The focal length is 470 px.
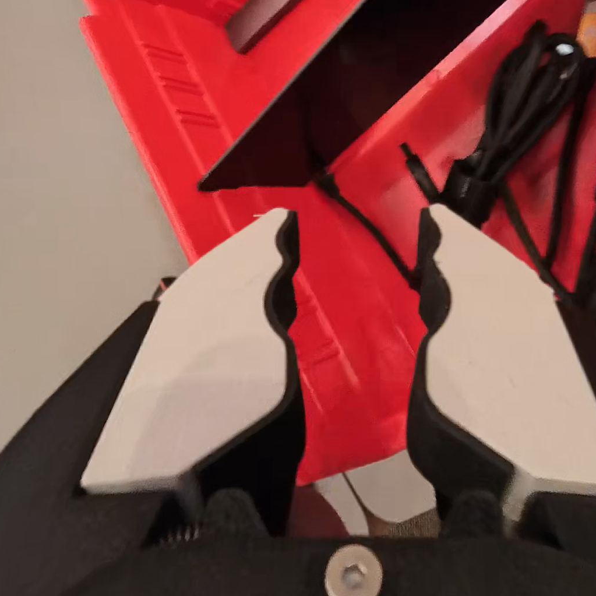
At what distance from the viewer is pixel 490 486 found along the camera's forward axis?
65 mm

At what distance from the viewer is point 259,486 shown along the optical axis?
0.08m

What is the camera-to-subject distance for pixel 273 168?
23.7cm

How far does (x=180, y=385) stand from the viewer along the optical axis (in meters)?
0.08

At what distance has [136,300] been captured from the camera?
45.8 cm

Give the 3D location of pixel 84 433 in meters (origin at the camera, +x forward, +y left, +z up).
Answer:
(0.074, 0.030, -0.019)

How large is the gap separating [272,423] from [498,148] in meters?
0.16

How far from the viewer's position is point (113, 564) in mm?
60

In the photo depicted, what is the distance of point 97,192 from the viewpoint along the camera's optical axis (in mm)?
474

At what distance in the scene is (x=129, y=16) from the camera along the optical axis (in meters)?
0.26

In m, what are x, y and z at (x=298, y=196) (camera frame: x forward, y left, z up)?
(0.266, -0.001, 0.059)

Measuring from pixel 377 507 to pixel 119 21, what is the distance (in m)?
0.32

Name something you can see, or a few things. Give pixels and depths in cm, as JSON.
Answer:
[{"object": "flat black divider", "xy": [434, 31], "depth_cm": 18.5}]
